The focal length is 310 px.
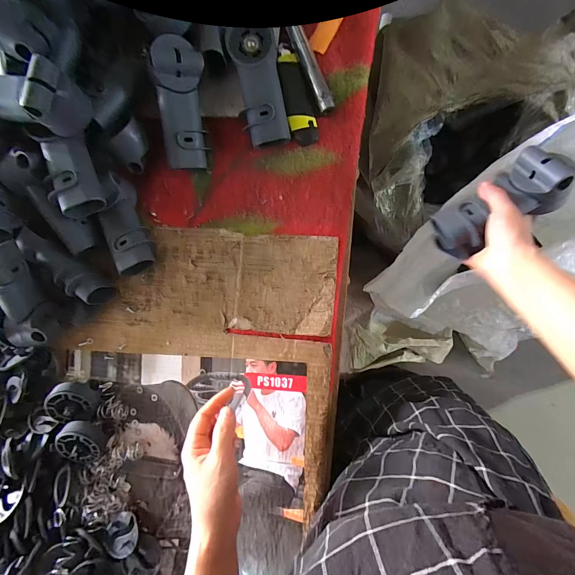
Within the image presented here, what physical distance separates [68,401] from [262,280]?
13.16 inches

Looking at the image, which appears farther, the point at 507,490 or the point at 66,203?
the point at 66,203

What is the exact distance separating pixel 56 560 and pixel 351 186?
2.185ft

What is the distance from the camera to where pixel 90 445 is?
450mm

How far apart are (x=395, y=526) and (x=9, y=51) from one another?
0.625m

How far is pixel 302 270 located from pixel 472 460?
0.960ft

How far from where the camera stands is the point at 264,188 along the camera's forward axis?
0.469m

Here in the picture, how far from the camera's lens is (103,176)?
1.463 ft

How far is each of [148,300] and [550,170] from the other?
1.821 feet

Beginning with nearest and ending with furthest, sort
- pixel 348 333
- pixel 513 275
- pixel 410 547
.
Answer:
pixel 410 547
pixel 513 275
pixel 348 333

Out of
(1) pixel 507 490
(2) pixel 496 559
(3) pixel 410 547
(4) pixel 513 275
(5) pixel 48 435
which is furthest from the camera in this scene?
(5) pixel 48 435

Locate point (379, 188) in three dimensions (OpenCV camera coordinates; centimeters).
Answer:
(17.4, -18.7, 59.5)

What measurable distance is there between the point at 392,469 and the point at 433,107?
23.46 inches

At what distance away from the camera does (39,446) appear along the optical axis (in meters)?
0.473

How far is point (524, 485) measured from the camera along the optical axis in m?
0.291

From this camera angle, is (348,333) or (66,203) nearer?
(66,203)

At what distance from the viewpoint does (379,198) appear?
0.593m

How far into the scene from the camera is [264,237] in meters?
0.463

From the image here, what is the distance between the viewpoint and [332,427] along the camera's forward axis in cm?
45.0

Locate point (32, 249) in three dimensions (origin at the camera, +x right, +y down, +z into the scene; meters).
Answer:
(-0.373, -0.055, 0.460)

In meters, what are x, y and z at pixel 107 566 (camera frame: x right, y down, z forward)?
(-0.257, 0.399, 0.449)

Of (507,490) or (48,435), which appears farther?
(48,435)

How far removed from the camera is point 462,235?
39.6 cm
